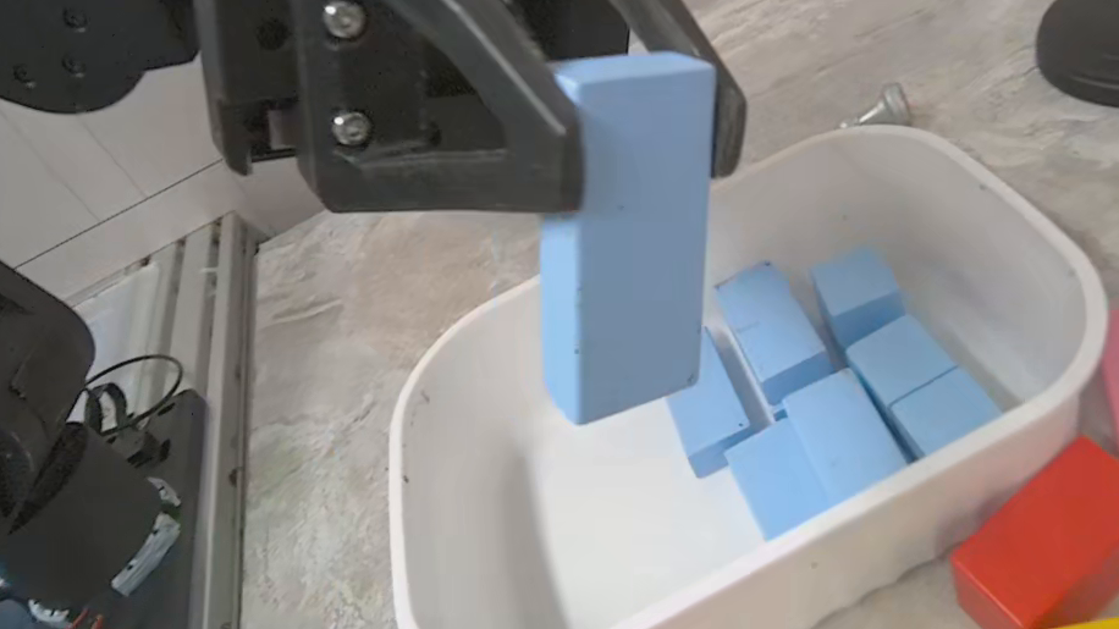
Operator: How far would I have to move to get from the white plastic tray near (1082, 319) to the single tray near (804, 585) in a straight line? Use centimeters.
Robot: I'd say 11.7 centimeters.
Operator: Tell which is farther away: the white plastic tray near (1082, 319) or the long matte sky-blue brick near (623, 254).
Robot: Looks like the white plastic tray.
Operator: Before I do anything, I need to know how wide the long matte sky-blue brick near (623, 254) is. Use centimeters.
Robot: roughly 3.1 centimeters
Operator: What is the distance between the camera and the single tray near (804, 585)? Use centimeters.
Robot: The single tray near (804, 585) sits about 25.1 centimeters away.
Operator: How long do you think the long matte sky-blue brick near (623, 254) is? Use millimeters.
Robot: Roughly 64 millimeters.
